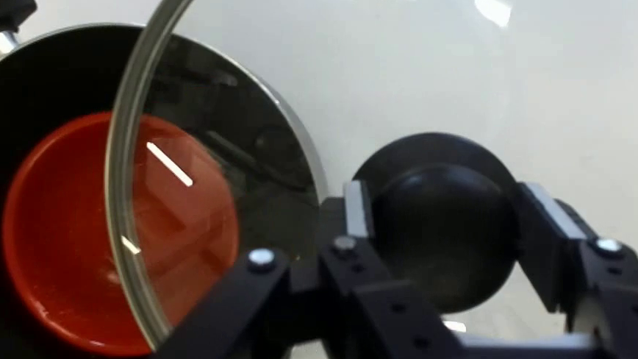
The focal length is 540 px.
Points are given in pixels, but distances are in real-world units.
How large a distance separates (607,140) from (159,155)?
315 mm

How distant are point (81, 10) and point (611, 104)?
40.1cm

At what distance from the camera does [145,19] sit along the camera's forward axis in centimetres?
41.1

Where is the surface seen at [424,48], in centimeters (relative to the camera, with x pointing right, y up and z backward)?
(7.6, 9.4, -38.0)

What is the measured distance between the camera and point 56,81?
332mm

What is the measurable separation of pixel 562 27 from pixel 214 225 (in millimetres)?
290

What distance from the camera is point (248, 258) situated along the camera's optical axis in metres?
0.118

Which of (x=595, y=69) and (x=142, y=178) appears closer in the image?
(x=142, y=178)

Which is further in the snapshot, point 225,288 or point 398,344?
point 225,288

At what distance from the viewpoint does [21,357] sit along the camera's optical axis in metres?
0.349

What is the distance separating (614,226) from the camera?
0.385m

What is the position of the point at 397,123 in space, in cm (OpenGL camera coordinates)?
(5.8, 4.1, -39.4)

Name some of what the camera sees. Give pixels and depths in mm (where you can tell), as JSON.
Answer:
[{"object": "orange bowl", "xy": [59, 237], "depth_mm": 388}, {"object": "glass lid", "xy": [575, 38]}]

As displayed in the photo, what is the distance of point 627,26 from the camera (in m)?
0.373

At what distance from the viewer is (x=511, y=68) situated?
0.382 m

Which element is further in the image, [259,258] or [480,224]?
[480,224]

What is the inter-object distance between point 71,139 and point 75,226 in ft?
0.232

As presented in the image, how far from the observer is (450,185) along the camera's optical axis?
154 millimetres
